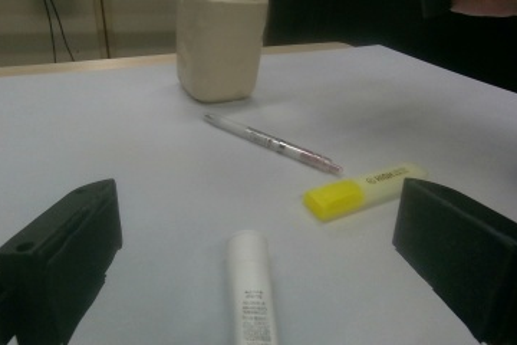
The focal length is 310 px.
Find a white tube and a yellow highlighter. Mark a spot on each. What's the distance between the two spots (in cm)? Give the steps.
White tube: pixel (246, 246), depth ≈ 17.0 cm
Yellow highlighter: pixel (335, 199), depth ≈ 22.6 cm
Difference across the image ≈ 7.1 cm
Depth difference = 22.6 − 17.0 = 5.6 cm
Distance = √(difference across the image² + depth difference²) = √(7.1² + 5.6²) = 9.0 cm
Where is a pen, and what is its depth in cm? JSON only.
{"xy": [279, 145], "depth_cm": 28.8}
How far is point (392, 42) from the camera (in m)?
1.080
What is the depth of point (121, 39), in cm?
144.0
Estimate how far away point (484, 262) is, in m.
0.066
